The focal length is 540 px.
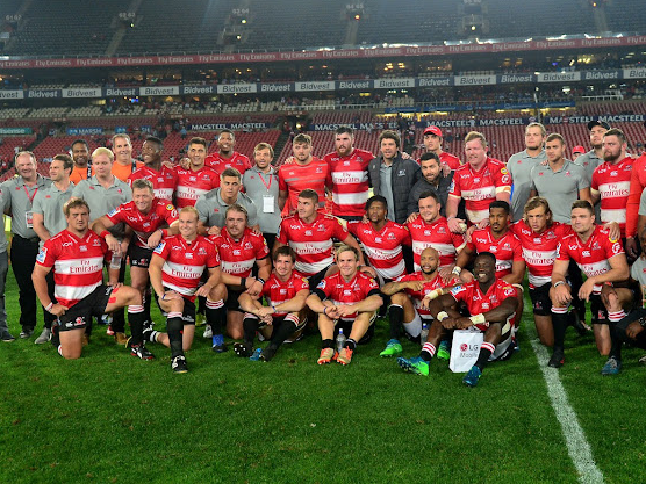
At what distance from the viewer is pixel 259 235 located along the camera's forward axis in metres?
6.64

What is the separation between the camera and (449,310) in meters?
5.48

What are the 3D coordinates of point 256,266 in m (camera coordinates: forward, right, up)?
(6.79, -0.81, -0.30)

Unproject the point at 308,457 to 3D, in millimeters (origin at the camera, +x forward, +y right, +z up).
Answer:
(3566, -88, -1399)

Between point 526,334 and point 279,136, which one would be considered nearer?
point 526,334

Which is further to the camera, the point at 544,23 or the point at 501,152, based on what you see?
the point at 544,23

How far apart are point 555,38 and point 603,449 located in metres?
36.1

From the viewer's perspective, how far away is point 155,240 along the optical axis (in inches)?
251

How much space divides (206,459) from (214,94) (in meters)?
39.4

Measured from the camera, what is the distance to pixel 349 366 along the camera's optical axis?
17.7 ft

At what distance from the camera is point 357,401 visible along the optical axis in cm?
446

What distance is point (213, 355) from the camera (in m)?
5.95

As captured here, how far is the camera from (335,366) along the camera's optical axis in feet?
17.7

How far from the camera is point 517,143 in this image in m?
32.2

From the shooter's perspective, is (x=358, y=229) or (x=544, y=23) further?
(x=544, y=23)

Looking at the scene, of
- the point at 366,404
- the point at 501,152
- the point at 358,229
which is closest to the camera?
the point at 366,404

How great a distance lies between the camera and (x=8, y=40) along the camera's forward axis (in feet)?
141

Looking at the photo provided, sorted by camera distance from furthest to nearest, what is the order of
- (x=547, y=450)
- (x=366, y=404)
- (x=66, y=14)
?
(x=66, y=14), (x=366, y=404), (x=547, y=450)

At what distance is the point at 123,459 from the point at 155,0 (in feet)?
164

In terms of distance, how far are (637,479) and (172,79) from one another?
43360 millimetres

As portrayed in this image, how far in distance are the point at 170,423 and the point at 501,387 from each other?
2729mm

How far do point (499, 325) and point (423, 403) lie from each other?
1316mm

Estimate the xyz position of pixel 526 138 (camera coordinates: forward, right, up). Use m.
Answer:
(6.53, 2.53, 1.28)
